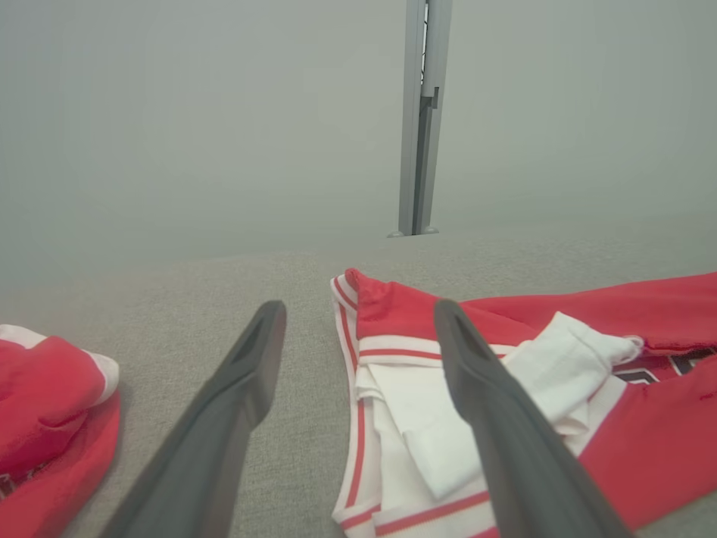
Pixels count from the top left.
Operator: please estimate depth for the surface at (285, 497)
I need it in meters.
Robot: 0.175m
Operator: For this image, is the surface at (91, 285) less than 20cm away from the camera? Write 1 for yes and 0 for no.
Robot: 0
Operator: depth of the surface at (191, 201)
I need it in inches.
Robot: 26.6in
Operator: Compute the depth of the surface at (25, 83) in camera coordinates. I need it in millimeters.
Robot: 541mm
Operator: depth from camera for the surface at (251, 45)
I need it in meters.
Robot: 0.571m
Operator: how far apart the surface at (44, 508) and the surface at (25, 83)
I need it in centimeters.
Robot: 65.7cm
